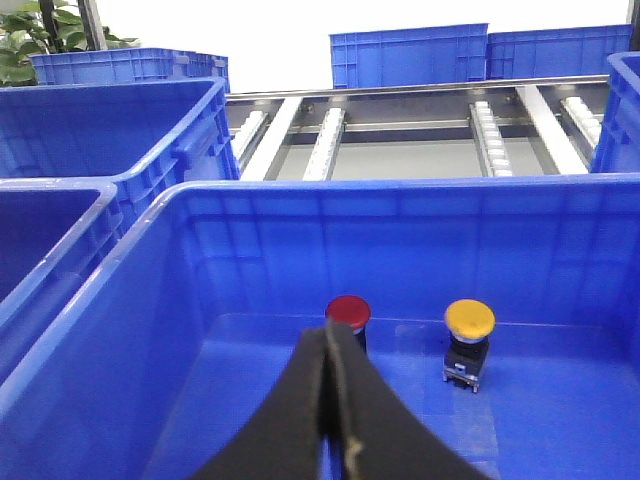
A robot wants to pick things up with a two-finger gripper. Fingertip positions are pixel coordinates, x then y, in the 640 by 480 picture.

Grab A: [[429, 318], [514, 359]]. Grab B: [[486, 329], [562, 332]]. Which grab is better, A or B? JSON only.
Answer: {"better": "A", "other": "finger_hits_object"}

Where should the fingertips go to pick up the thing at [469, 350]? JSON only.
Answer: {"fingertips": [[431, 333], [505, 346]]}

